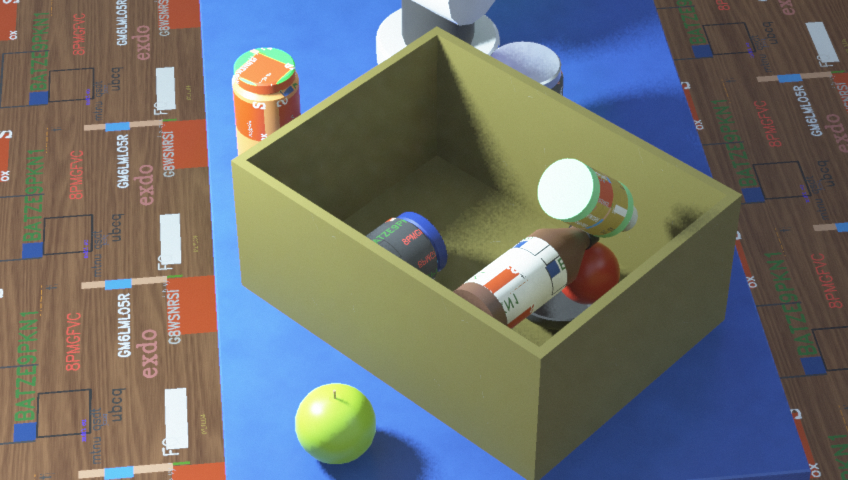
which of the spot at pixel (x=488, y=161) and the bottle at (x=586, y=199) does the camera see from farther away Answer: The spot at pixel (x=488, y=161) sits farther back.
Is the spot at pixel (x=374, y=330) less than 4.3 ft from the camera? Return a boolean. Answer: False
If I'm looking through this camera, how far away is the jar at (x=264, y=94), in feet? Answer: Maybe 7.0 ft.
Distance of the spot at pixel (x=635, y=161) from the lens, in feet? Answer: Roughly 6.7 ft from the viewpoint.
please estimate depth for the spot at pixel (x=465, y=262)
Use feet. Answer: It's roughly 7.0 ft from the lens.
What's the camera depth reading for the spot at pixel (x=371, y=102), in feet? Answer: Maybe 6.9 ft.
